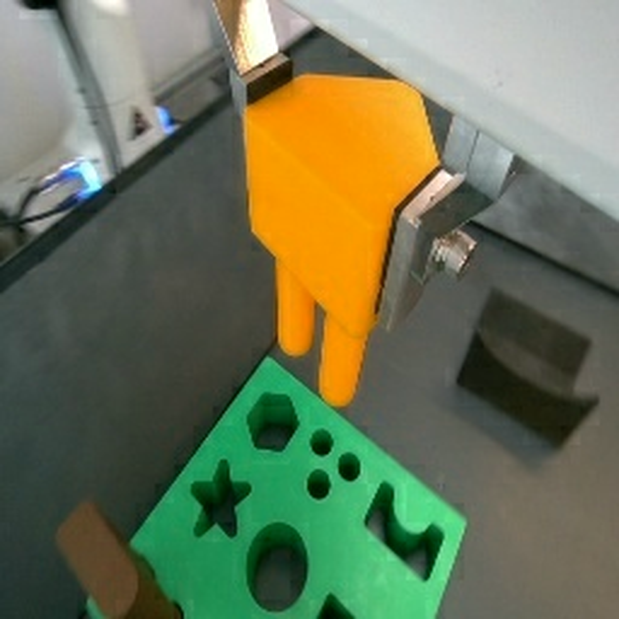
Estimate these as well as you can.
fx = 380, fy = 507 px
Q: Determine the distance from the spot at pixel (78, 368) to the spot at pixel (42, 279). In inches, please. Roughly is fine. Spell it out.
A: three inches
Q: Is the spot at pixel (334, 518) nearer to the camera than the spot at pixel (182, 230), or the other way round?
A: the spot at pixel (334, 518)
Q: So how far is the spot at pixel (334, 518) from the spot at pixel (361, 530) (inches)? Roughly is fine. Spell it out.
A: one inch
Q: If I drew a straight line from the spot at pixel (93, 37) to the spot at pixel (182, 230), how long would it be (inches)? Roughly is fine. Spell it out.
A: nine inches
Q: Can you tell how far the spot at pixel (78, 368) is from the camera (inches)? Roughly is fine. Spell it out.
A: fourteen inches
